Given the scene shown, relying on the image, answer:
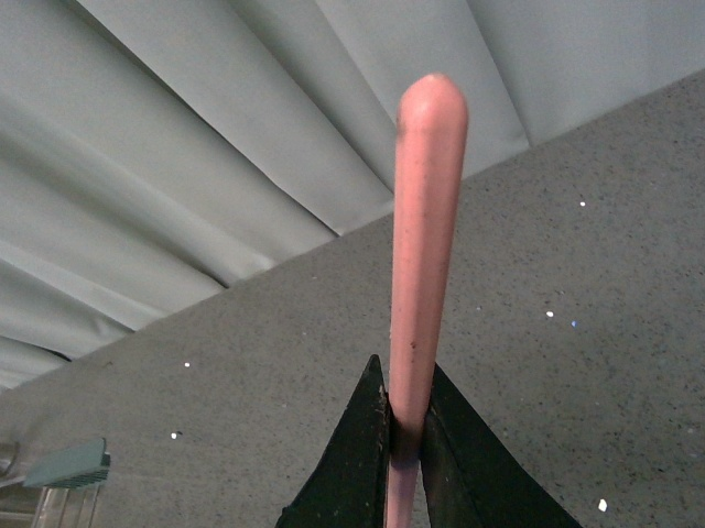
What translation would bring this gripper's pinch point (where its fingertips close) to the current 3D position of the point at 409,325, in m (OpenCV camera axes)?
(0.001, -0.014, -0.031)

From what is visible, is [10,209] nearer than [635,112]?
No

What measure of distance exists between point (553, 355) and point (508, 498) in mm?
282

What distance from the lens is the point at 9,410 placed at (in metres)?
0.77

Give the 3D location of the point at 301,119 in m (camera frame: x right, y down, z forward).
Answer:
(-0.043, -0.126, 0.366)

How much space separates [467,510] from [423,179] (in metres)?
0.05

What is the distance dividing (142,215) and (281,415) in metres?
0.27

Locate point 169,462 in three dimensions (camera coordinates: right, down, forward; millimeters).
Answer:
(-205, 215, 484)

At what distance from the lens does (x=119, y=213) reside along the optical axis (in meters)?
0.49

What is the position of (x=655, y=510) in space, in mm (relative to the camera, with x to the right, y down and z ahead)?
(170, 136, 244)

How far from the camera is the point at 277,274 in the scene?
20.82 inches

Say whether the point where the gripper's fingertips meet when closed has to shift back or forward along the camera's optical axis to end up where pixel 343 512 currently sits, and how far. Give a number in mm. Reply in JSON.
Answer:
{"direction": "back", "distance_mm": 42}

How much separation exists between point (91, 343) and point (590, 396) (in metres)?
0.69

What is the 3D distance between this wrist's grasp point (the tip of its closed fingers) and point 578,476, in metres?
0.24

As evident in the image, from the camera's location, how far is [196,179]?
1.366 feet

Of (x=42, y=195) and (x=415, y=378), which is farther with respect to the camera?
(x=42, y=195)

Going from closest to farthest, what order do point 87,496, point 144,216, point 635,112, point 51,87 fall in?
point 51,87
point 635,112
point 144,216
point 87,496

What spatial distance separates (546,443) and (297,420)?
0.22 metres

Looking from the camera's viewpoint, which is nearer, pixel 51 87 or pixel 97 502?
pixel 51 87

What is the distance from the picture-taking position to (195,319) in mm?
582

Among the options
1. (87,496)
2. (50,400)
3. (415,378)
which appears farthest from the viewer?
(50,400)

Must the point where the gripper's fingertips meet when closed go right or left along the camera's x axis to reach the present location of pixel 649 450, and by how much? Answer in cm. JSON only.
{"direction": "right", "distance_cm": 16.8}

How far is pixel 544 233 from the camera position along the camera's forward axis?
1.184 feet

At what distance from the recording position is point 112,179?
430mm

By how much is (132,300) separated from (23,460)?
33.2 centimetres

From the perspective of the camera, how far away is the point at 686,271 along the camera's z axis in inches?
11.44

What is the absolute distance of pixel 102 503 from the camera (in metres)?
0.52
